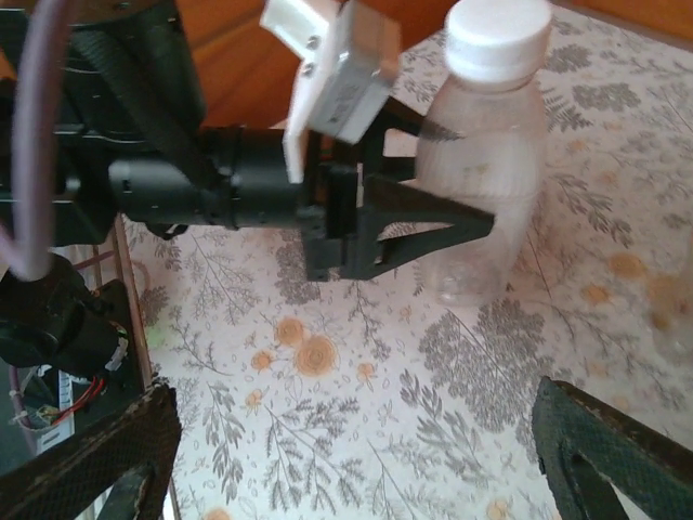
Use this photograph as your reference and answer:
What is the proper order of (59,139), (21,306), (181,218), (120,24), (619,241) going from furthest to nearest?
(619,241)
(21,306)
(181,218)
(59,139)
(120,24)

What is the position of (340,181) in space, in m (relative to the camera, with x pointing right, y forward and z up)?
(-0.004, 0.209, 0.041)

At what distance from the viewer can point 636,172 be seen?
0.412 meters

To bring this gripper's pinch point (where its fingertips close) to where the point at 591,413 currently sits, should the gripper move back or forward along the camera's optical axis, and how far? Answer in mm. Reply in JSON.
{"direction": "back", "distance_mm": 23}

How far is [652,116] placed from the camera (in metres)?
0.447

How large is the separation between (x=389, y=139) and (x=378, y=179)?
1.200ft

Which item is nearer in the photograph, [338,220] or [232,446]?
[338,220]

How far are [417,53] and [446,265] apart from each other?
48.5 cm

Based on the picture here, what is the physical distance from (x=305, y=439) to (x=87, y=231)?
0.767 feet

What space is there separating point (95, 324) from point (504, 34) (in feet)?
1.430

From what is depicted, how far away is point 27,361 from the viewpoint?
1.226ft

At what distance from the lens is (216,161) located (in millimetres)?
214

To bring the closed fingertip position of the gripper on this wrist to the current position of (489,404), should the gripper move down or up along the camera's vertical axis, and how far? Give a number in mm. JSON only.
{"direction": "down", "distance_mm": 78}

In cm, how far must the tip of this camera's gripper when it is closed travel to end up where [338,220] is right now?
12.8

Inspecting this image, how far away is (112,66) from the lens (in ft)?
0.521

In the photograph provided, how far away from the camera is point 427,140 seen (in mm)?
221

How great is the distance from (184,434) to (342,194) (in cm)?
30.1

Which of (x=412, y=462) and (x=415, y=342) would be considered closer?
(x=412, y=462)

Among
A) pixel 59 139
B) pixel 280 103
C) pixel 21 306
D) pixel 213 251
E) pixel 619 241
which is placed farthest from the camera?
pixel 280 103

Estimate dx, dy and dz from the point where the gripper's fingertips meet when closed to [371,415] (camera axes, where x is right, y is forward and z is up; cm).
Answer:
(1.8, 25.4, -9.4)

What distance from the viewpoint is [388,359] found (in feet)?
1.229

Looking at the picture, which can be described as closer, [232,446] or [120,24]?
[120,24]

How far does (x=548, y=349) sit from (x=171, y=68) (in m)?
0.325

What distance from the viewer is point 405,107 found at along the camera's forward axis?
0.243 metres

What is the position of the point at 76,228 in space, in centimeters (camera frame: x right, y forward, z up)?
(-14.8, 22.7, 2.0)

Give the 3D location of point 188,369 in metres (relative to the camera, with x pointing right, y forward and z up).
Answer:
(-0.162, 0.428, -0.108)

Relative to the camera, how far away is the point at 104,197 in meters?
0.227
